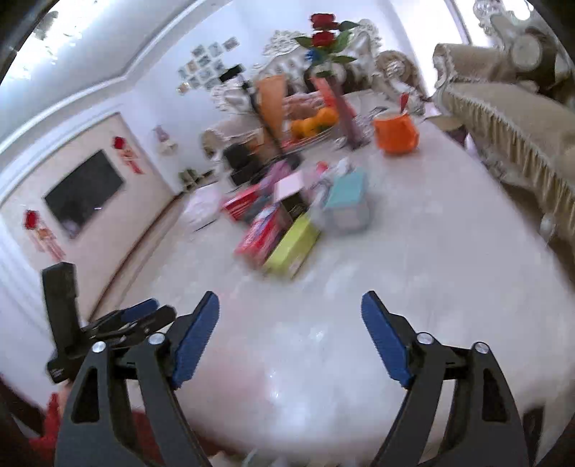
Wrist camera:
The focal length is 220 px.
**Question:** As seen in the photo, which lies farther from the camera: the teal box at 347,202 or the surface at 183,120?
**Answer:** the surface at 183,120

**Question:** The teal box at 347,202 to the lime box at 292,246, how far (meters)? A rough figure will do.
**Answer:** 0.09 m

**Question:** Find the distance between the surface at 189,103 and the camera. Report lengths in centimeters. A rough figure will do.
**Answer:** 254 cm

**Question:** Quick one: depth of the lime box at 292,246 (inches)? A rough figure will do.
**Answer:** 11 in

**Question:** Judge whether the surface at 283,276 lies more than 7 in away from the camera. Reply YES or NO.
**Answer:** YES

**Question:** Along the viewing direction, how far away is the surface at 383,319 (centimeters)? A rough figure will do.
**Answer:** 9 cm

